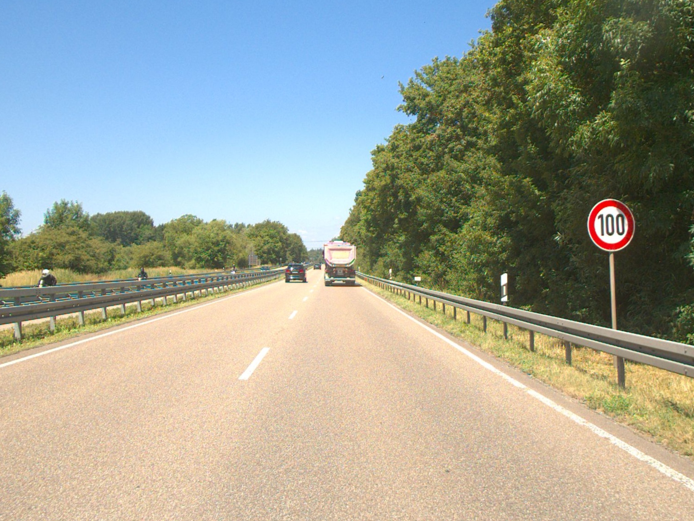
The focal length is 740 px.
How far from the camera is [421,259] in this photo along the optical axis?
44.3 m

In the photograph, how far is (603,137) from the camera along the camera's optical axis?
11.4m

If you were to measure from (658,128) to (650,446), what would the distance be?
7559 mm

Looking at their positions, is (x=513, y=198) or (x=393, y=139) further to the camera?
(x=393, y=139)

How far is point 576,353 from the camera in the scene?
1282 centimetres

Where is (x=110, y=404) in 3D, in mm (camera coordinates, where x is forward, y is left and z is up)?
(8059, 2568, -1492)

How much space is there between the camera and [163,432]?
267 inches

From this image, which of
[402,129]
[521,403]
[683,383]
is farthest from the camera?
[402,129]

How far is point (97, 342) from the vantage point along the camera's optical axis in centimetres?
1434

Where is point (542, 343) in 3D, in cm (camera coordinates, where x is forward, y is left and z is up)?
(1398, -368, -149)

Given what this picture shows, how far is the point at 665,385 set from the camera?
9563 mm

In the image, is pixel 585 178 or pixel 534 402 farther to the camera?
pixel 585 178

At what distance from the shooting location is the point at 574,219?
45.8ft

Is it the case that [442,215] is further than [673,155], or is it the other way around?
[442,215]

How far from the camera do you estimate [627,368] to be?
376 inches

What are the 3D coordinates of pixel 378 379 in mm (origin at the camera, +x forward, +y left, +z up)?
(10080, -419, -1542)

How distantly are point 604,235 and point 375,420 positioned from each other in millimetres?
5396

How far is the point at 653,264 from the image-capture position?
13313mm

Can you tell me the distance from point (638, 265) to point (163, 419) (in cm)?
985

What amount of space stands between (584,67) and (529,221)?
653 cm

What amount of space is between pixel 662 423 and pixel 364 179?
69.8m

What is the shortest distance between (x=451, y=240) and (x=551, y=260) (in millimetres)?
16082

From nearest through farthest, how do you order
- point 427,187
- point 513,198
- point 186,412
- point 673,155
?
point 186,412
point 673,155
point 513,198
point 427,187
